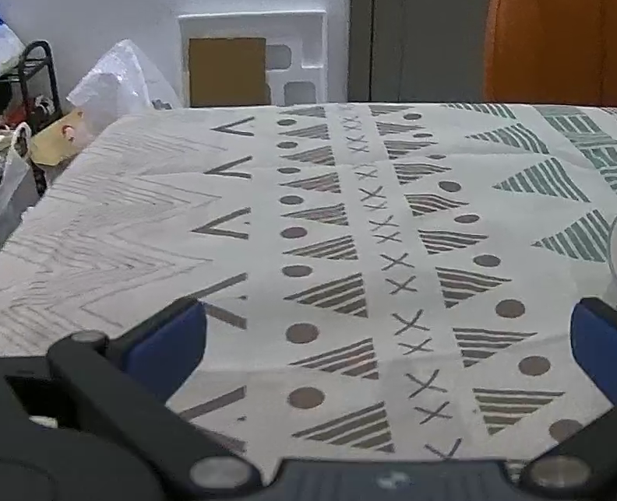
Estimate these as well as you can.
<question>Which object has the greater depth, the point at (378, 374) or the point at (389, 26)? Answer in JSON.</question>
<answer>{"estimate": "point at (389, 26)"}</answer>
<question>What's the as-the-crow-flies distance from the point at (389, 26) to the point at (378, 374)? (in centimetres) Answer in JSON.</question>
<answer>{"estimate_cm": 157.2}</answer>
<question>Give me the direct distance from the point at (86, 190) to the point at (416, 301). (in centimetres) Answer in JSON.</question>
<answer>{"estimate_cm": 29.0}</answer>
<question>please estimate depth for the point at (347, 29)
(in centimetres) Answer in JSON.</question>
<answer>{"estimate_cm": 167.9}</answer>
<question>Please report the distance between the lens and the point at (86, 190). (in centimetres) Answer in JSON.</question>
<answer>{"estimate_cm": 46.4}</answer>
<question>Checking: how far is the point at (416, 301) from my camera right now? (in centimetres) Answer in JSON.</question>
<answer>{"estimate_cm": 34.5}</answer>
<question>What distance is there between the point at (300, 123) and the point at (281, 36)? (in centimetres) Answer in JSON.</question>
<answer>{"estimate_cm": 123.9}</answer>
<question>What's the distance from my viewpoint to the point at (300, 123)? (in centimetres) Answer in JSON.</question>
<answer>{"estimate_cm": 55.5}</answer>
